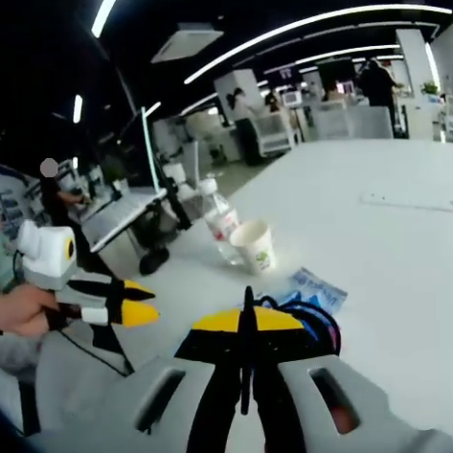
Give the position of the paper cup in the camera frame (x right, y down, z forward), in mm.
(34, 76, 343)
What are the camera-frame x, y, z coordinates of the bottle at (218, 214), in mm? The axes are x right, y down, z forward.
(-37, -6, 356)
